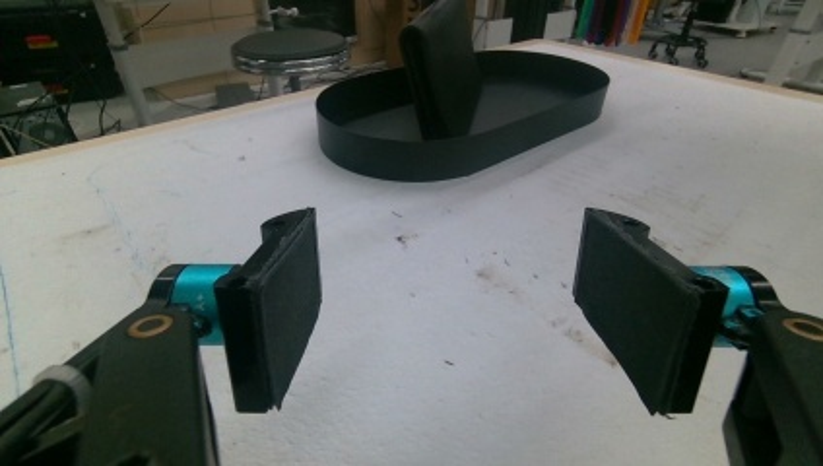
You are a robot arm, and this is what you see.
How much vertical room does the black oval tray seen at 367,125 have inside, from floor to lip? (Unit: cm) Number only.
2.9
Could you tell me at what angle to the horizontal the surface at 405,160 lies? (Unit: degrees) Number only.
86
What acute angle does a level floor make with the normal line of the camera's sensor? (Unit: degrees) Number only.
36
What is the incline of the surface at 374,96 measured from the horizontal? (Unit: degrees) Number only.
72
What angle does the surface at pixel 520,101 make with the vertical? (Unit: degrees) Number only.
90
